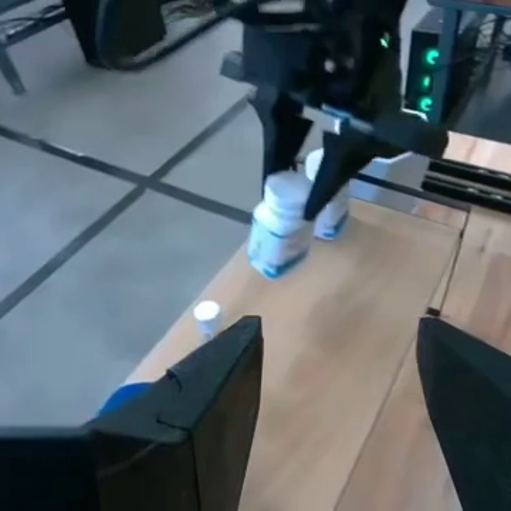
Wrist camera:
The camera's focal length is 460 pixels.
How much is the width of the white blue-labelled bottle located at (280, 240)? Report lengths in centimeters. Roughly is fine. 5 cm
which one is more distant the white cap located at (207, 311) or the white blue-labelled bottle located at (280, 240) The white blue-labelled bottle
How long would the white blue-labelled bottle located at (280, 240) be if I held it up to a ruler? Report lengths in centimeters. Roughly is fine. 10 cm
